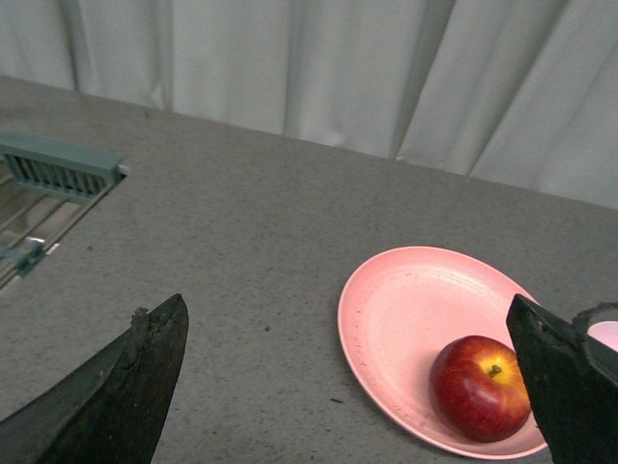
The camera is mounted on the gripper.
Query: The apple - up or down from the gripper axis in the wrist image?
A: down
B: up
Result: A: down
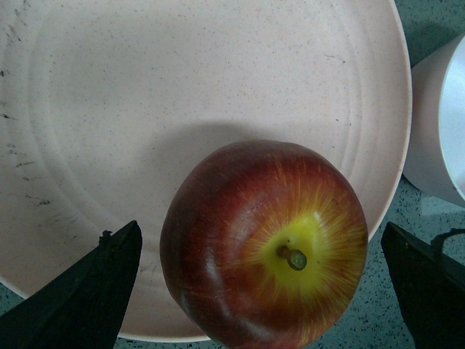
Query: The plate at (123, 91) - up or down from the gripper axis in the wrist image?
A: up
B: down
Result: A: up
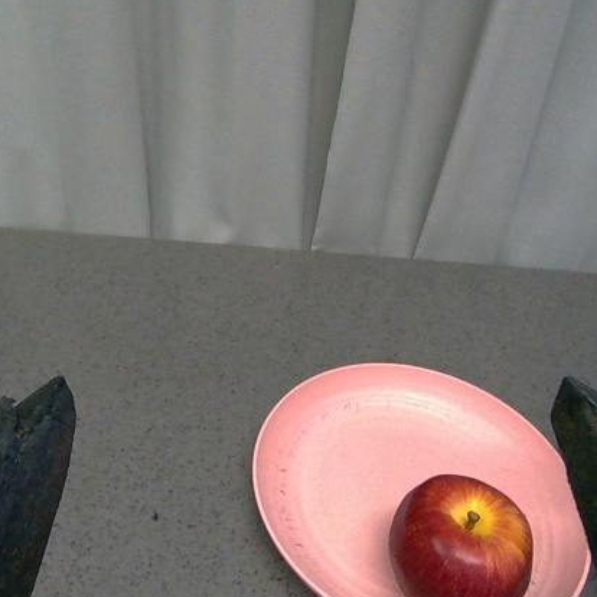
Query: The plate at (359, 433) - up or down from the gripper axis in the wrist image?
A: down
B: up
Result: A: down
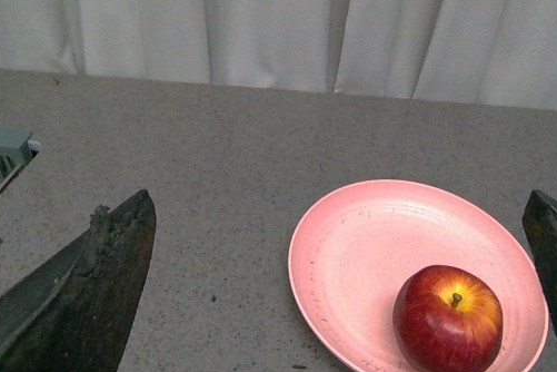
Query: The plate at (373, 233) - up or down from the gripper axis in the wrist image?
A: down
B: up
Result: A: down
